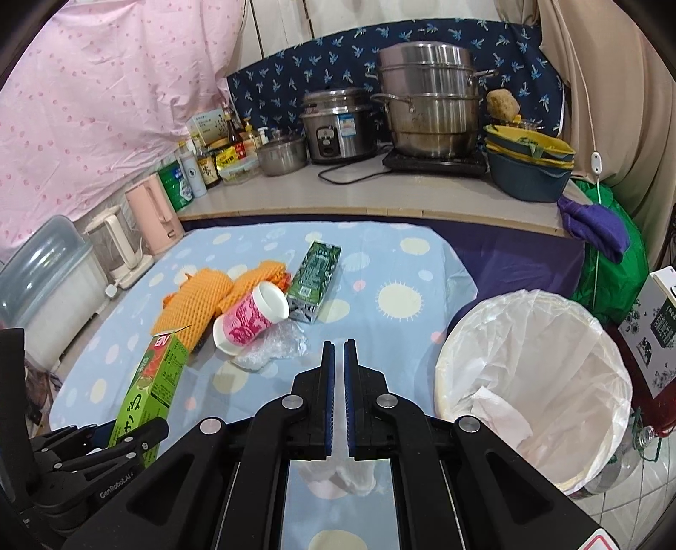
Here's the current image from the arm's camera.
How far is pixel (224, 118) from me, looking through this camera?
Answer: Its depth is about 1.048 m.
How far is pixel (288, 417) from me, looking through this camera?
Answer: Its depth is about 0.069 m.
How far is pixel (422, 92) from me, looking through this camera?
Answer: Its depth is about 0.503 m.
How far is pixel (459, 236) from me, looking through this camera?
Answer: Its depth is about 0.572 m.
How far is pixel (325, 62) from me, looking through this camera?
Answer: Its depth is about 0.803 m.
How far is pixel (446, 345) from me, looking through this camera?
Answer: Its depth is about 0.253 m.
